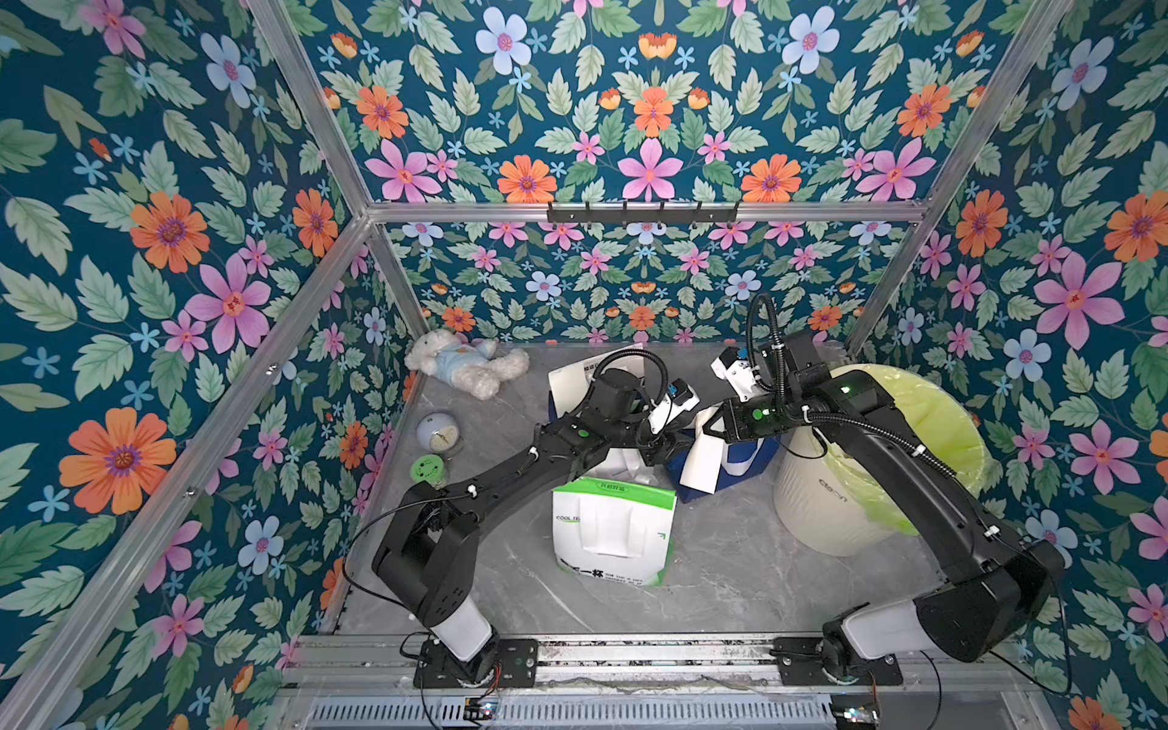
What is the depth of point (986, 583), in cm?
39.6
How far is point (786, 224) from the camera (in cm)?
99.2
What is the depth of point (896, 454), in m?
0.474
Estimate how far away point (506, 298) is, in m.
1.154
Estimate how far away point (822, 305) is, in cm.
116.6
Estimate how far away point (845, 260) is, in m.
1.065
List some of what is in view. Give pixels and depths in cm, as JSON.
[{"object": "white trash bin", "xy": [814, 494], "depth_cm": 71.0}, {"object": "aluminium base rail", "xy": [361, 662], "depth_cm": 77.0}, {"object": "front green white bag", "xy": [614, 521], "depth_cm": 72.4}, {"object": "white blue plush bear", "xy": [473, 368], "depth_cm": 104.1}]
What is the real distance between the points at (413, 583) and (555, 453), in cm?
21.2
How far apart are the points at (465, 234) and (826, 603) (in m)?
1.059
